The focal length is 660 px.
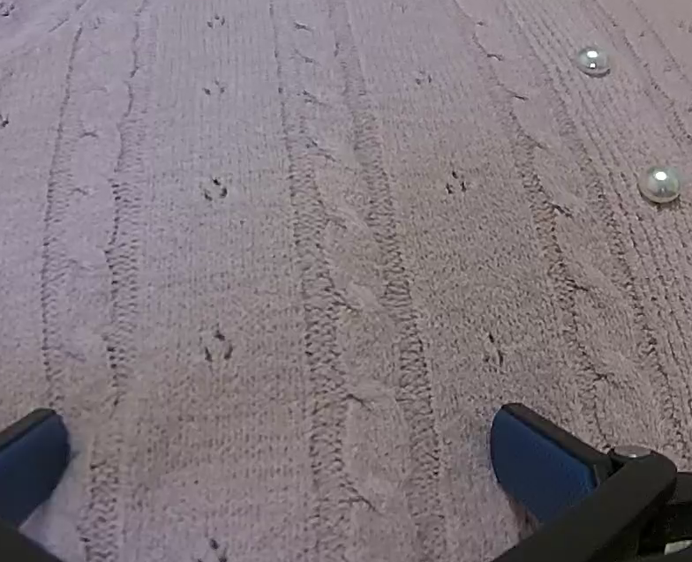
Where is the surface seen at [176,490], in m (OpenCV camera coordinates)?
(-0.035, 0.044, 0.130)

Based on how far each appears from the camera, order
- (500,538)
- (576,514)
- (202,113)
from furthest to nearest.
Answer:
(202,113)
(500,538)
(576,514)

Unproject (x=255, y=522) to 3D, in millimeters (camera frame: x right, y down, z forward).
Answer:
(-18, 49, 126)

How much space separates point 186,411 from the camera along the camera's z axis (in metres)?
0.14

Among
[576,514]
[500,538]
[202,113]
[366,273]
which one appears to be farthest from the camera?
[202,113]

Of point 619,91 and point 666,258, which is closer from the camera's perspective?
point 666,258

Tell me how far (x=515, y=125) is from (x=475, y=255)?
55 mm

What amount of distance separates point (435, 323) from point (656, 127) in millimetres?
112

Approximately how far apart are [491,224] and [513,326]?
0.03 meters

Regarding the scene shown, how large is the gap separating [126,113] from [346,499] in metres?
0.14

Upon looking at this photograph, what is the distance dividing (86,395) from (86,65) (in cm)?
13.2

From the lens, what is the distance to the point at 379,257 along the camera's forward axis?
166mm

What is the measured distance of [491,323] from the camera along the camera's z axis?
0.15 m

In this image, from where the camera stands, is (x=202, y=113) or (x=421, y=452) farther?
(x=202, y=113)

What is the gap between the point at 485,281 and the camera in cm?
16.2

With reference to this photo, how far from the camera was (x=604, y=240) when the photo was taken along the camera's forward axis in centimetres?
17.0

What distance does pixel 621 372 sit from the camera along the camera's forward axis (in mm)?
146

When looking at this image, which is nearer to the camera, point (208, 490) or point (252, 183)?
point (208, 490)

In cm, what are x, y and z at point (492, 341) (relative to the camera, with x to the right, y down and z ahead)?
(3.5, 1.4, 15.2)

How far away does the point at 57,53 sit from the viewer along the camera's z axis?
219 millimetres

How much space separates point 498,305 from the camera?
6.22 inches

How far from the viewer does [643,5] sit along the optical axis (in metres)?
0.25
